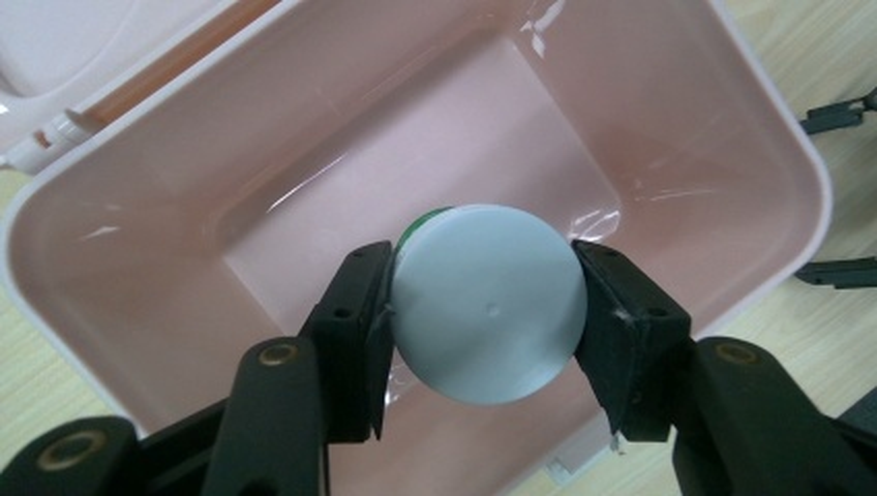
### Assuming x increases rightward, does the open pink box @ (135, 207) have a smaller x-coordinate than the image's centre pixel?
yes

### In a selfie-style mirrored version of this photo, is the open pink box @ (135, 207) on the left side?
no

